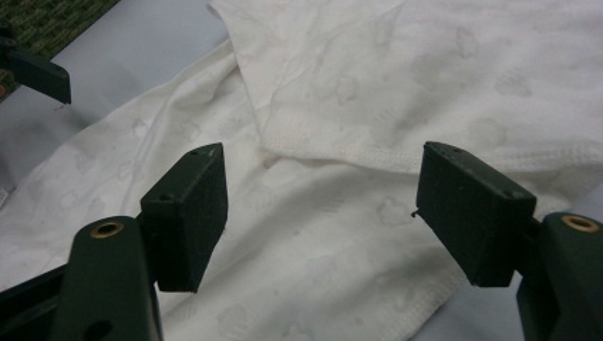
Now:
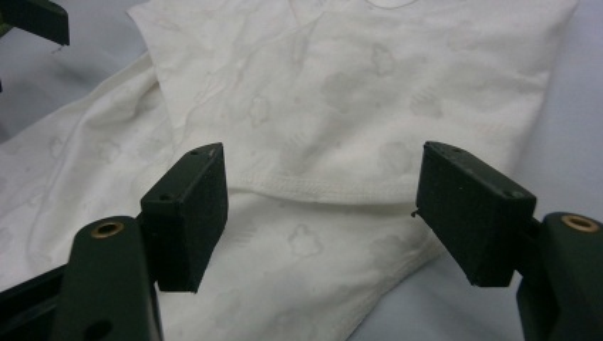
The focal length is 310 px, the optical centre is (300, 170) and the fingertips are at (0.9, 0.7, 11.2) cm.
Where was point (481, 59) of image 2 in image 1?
[572, 40]
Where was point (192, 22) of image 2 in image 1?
[266, 14]
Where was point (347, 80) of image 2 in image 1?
[434, 60]
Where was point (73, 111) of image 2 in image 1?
[158, 94]
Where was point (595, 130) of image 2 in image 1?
out of view
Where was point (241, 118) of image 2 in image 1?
[327, 97]
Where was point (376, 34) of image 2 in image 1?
[459, 19]
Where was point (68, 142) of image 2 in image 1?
[157, 121]
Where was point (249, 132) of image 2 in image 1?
[336, 110]
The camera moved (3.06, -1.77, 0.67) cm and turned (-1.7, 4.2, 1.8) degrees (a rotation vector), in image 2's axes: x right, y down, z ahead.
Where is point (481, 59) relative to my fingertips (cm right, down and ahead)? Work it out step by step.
Match in image 1: (572, 40)
Lens distortion: small
Corrected for the turn = (572, 40) rotated by (1.7, -4.2, -1.8) degrees = (533, 29)
Disparity in x = 533 - 481 = 52 px
Pixels from centre = 533 - 300 = 233 px
Depth = (focal length × move right - pixels from centre × move ahead) / disparity = (310 × 3.06 - 233 × 0.67) / 52 = (948.6 - 156.11) / 52 = 792.49 / 52 = 15.2 cm
Right of the camera = (x - centre x) × depth / focal length = (481 - 300) × 15.2 / 310 = 8.9 cm
Down from the camera = (y - centre y) × depth / focal length = (59 - 170) × 15.2 / 310 = -5.4 cm
Offset = (right, down, depth) - fingertips = (8.9, -5.4, 15.2) - (0.9, 0.7, 11.2) = (8.0, -6.1, 4.0) cm
Between the fingers? no
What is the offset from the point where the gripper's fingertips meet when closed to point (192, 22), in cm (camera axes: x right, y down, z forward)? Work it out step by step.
Match in image 1: (266, 14)
Lens distortion: small
Corrected for the turn = (266, 14) rotated by (1.7, -4.2, -1.8) degrees = (237, 2)
Disparity in x = 237 - 192 = 45 px
Pixels from centre = 237 - 300 = -63 px
Depth = (focal length × move right - pixels from centre × move ahead) / disparity = (310 × 3.06 - (-63) × 0.67) / 45 = (948.6 - (-42.21)) / 45 = 990.81 / 45 = 22.0 cm
Right of the camera = (x - centre x) × depth / focal length = (192 - 300) × 22.0 / 310 = -7.7 cm
Down from the camera = (y - centre y) × depth / focal length = (22 - 170) × 22.0 / 310 = -10.5 cm
Offset = (right, down, depth) - fingertips = (-7.7, -10.5, 22.0) - (0.9, 0.7, 11.2) = (-8.6, -11.2, 10.8) cm
Between the fingers? no
